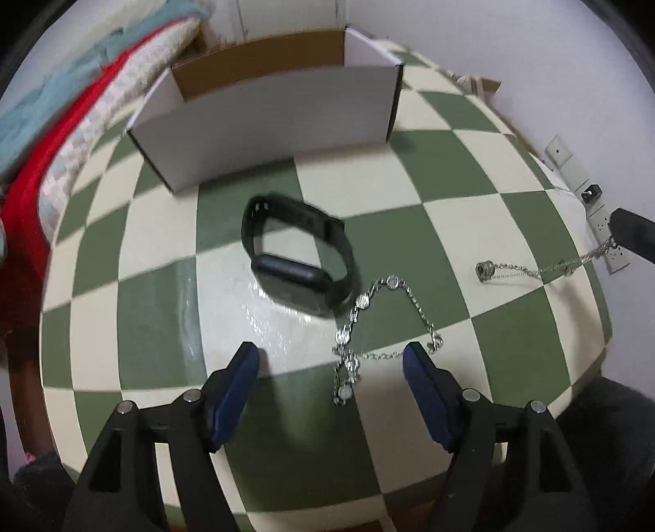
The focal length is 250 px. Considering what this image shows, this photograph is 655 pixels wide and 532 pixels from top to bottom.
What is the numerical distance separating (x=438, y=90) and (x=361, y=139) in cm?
16.7

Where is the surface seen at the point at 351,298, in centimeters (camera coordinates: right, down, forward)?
(1.2, 1.1, 13.2)

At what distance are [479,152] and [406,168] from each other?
3.39 inches

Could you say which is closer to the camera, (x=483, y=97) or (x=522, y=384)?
(x=522, y=384)

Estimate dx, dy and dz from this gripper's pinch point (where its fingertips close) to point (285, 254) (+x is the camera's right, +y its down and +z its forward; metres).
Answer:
(-0.025, -0.048, 0.010)

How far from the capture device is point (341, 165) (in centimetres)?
16.5

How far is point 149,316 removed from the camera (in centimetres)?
12.8

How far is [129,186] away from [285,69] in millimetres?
188

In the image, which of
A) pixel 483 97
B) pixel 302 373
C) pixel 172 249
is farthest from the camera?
pixel 483 97

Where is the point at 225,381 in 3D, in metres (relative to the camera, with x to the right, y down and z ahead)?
(-0.038, 0.038, 0.081)

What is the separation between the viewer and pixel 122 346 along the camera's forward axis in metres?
0.12

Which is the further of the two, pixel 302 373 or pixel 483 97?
pixel 483 97

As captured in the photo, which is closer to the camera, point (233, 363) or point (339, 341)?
point (233, 363)

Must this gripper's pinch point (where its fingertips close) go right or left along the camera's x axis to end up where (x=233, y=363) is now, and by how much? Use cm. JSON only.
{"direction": "left", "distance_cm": 3.9}

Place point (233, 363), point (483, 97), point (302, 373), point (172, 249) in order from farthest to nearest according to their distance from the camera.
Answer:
point (483, 97) → point (172, 249) → point (302, 373) → point (233, 363)

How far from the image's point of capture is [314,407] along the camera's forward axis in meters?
0.11

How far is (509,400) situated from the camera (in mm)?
107

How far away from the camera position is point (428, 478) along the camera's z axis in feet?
0.31

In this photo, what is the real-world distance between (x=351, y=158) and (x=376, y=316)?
114 mm

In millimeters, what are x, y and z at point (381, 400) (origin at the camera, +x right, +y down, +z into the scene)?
(26, 61, 113)

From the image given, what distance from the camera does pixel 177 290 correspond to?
5.28 inches

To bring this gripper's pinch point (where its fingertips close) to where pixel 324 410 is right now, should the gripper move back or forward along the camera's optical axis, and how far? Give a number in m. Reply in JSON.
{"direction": "back", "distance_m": 0.019}

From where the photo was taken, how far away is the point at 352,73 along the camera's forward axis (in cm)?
11.1

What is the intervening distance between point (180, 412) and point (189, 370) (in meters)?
0.07

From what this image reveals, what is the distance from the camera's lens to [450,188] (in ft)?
0.52

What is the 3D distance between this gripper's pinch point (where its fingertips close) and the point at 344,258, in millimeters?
46

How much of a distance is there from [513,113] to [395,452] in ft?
3.27
